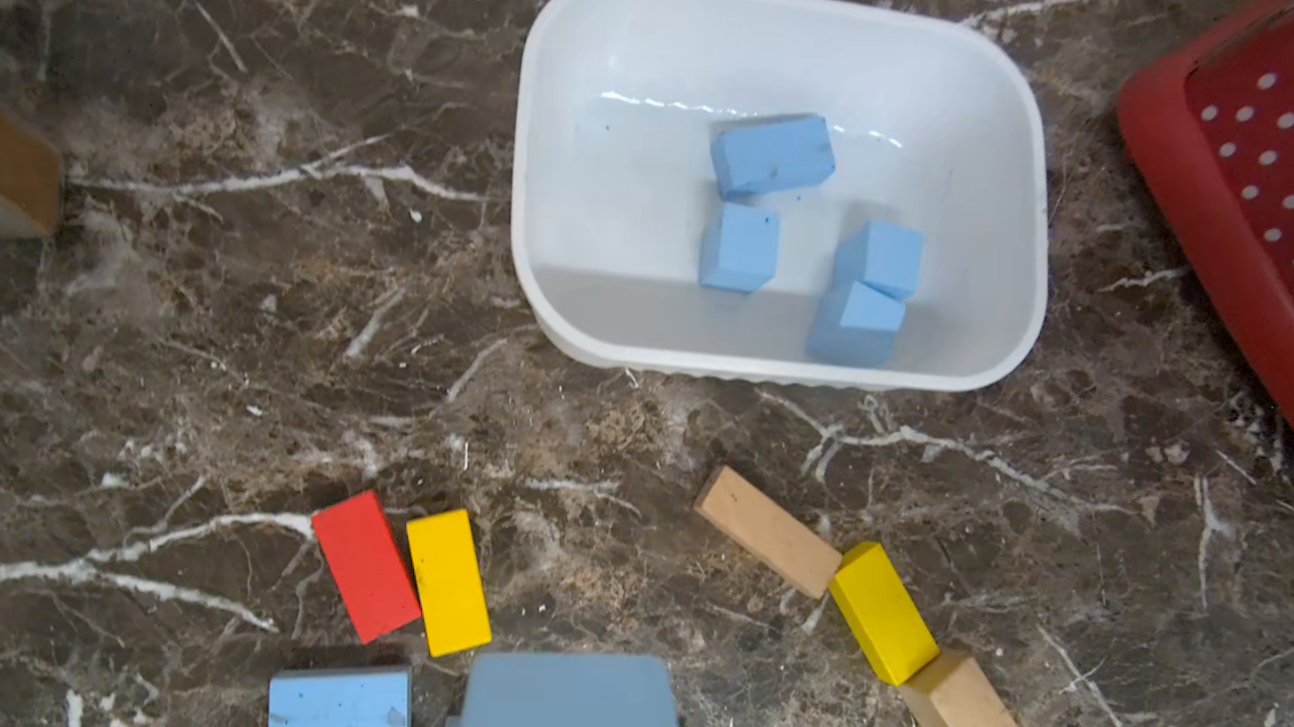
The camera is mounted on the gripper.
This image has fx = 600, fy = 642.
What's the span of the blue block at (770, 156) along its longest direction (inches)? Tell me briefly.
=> around 2.6 inches
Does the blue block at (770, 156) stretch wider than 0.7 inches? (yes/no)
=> yes
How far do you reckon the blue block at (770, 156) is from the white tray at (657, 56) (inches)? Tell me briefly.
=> 3.0 inches or so.
